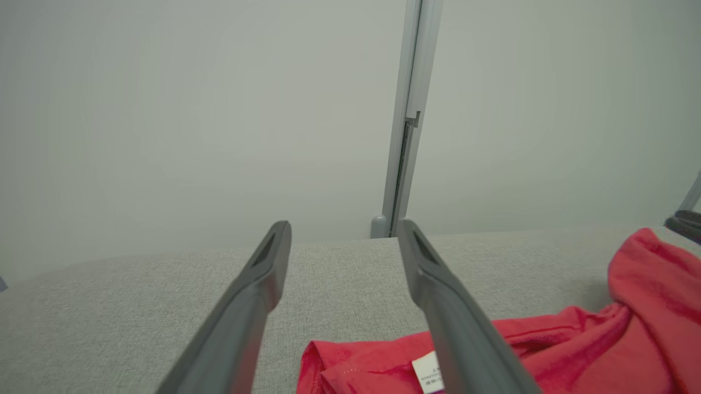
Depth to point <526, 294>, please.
It's roughly 28 centimetres from the lens.
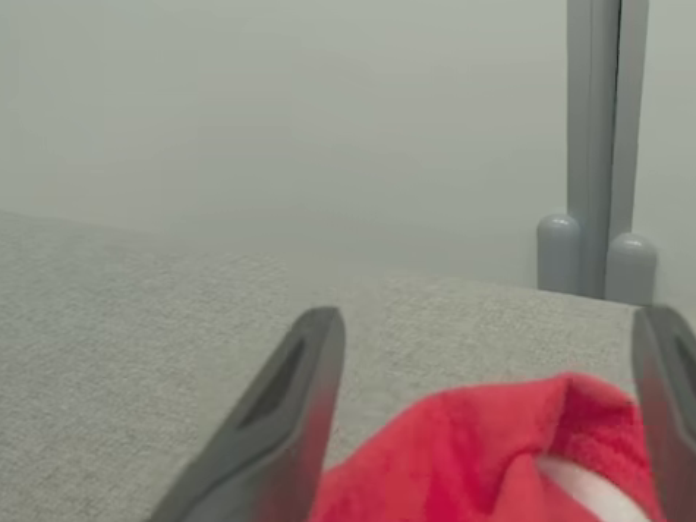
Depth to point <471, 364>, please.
It's roughly 26 centimetres from the lens.
